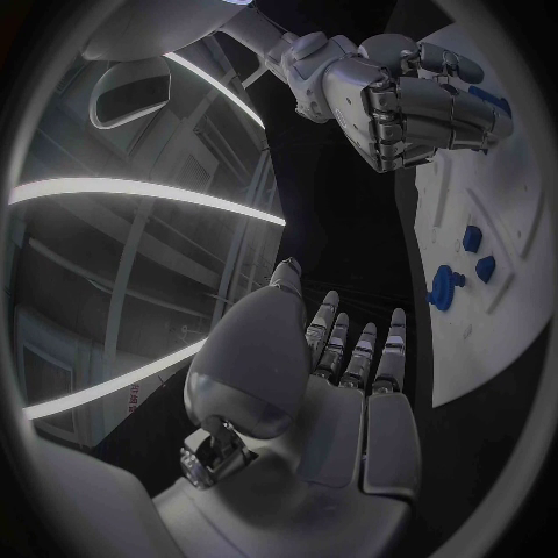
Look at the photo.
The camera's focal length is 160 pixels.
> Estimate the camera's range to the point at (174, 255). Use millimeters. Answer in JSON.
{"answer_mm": 1785}
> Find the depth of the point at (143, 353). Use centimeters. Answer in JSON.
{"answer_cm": 175.7}
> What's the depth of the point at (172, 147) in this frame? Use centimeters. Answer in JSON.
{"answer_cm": 163.2}
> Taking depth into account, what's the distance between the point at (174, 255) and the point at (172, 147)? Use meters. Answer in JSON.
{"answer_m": 1.282}
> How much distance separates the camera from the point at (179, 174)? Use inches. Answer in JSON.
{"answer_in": 72.5}
